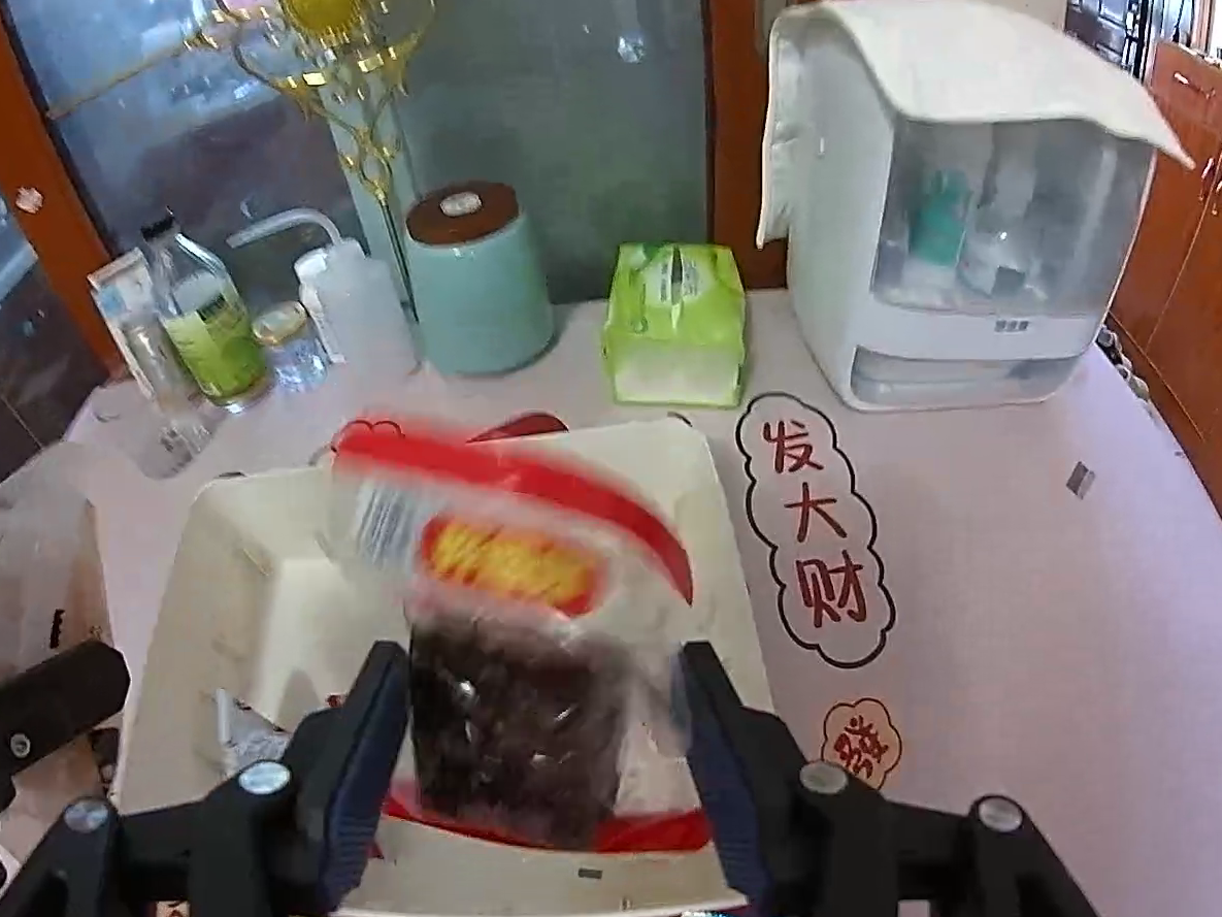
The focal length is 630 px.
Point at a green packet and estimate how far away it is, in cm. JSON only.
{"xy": [671, 341], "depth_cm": 42.4}
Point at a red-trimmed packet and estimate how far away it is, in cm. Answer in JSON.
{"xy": [539, 584], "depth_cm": 11.1}
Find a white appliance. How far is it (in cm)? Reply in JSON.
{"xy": [958, 165], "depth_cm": 28.7}
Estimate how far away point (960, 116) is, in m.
0.231
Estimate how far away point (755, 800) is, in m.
0.071
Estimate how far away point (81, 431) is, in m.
0.582
